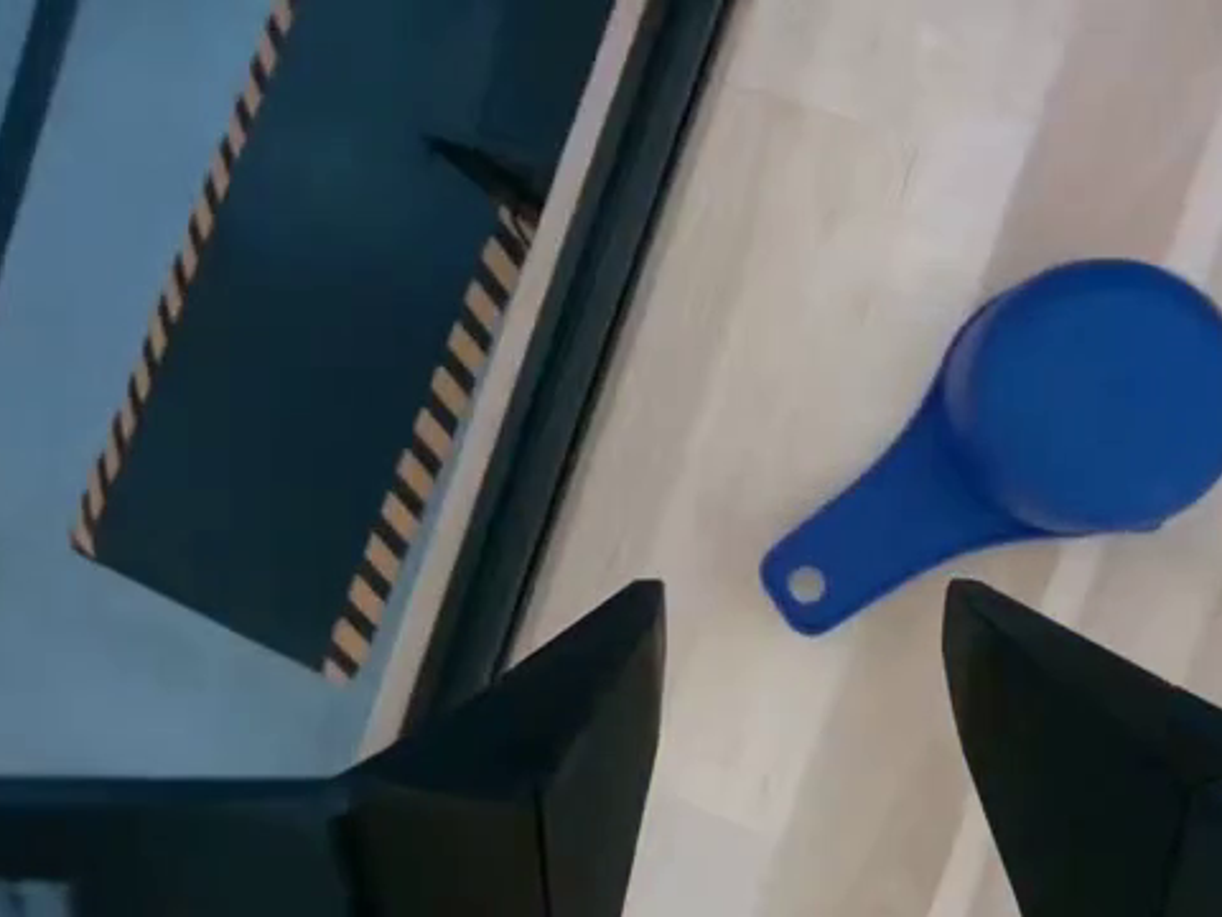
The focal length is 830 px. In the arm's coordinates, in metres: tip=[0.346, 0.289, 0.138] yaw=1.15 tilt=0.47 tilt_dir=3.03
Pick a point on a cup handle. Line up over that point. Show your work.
Cup handle: pixel (859, 541)
Spot straight below the gripper: (831, 575)
Gap right in the image ≈ 0.009 m
Gap up in the image ≈ 0.010 m
Image right, in the arm's axes = (cos(yaw), sin(yaw)) = (cos(1.15), sin(1.15)) = (0.408, 0.913)
Image up, in the arm's axes = (-sin(yaw), cos(yaw)) = (-0.913, 0.408)
Move = gap right × image right + gap up × image up = 0.009 × (0.408, 0.913) + 0.010 × (-0.913, 0.408) = (-0.005, 0.012) m
Target = tip + move = (0.346, 0.289) + (-0.005, 0.012) = (0.341, 0.301) m
Distance to move = √((-0.005)² + 0.012²) = 0.013 m
Lined up to begin with (within 0.02 m)? 0.013 < 0.02, so yes
